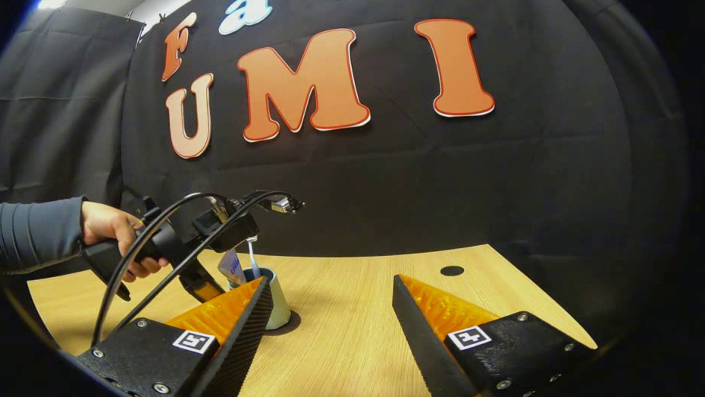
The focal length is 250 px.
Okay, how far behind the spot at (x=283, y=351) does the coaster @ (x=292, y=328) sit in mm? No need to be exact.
about 63 mm

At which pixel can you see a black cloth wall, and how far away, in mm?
(x=522, y=184), 474 mm

